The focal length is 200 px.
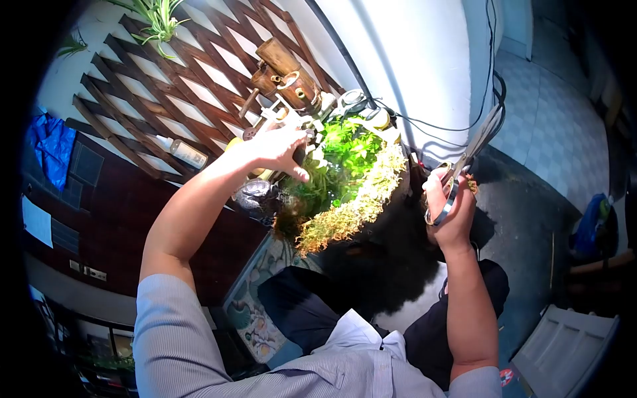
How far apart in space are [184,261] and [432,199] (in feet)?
1.19

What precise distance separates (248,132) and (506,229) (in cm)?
100.6

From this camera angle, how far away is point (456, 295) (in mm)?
238

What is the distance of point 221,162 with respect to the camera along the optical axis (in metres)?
0.27

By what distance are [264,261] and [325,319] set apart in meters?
0.78

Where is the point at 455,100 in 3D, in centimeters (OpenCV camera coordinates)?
(30.9, -25.3, 38.7)

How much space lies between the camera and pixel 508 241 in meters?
0.58

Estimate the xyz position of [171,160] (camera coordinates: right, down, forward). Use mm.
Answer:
(-445, -119, 433)

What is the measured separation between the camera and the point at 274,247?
1157 millimetres

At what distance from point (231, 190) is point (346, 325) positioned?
44.4 centimetres

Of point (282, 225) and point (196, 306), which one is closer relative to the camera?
point (196, 306)

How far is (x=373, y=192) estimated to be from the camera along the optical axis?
0.39 m

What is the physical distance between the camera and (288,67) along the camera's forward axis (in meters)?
0.44

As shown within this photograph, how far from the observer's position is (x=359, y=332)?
0.43 m

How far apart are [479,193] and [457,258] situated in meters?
0.67

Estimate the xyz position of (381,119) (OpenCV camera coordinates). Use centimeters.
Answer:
(11.8, -19.5, 43.5)

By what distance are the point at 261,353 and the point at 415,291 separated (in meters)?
1.00

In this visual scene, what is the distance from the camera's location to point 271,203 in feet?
1.66

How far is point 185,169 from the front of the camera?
0.46 metres

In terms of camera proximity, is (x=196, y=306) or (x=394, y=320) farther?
(x=394, y=320)

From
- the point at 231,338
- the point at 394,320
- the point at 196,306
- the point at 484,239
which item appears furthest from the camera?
the point at 231,338

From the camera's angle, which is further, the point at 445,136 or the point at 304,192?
the point at 445,136

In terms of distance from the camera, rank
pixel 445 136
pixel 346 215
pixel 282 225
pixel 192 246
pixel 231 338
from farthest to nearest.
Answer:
pixel 231 338, pixel 445 136, pixel 282 225, pixel 346 215, pixel 192 246
